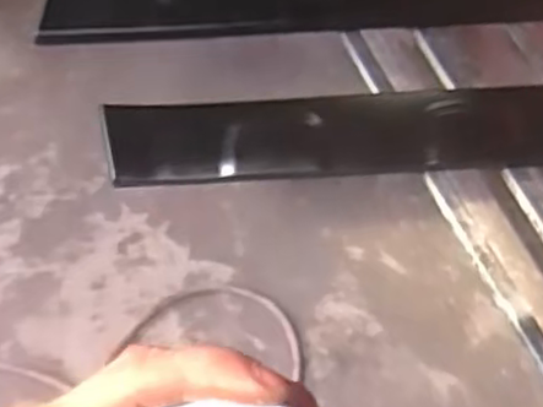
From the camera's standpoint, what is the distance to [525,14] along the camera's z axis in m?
1.25

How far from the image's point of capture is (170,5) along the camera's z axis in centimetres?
128.2

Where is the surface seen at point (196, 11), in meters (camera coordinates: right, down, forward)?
(-0.111, -0.287, 1.279)

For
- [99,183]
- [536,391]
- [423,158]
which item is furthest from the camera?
[99,183]

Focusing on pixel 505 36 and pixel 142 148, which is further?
pixel 505 36

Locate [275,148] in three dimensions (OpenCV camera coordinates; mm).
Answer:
(5, -75, 1164)

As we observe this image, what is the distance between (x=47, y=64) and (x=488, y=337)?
945mm

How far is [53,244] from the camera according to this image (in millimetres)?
1508

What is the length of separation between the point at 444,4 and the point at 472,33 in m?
0.33

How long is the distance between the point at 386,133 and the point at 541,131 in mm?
213

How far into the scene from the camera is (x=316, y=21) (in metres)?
1.25

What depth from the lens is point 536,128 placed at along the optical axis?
1.14 metres

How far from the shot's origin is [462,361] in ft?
4.46

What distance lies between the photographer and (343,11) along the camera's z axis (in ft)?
4.19

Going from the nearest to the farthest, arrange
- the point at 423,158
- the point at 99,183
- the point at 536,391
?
the point at 423,158 → the point at 536,391 → the point at 99,183

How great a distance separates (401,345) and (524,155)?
0.41 m

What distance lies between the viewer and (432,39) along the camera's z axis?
1.26 m

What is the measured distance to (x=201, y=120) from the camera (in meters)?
1.19

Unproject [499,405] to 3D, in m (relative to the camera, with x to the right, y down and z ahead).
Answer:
(0.357, 0.316, 1.311)

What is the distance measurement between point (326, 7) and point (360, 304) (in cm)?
49.1

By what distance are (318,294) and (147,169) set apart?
0.42 metres

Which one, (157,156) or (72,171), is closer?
(157,156)
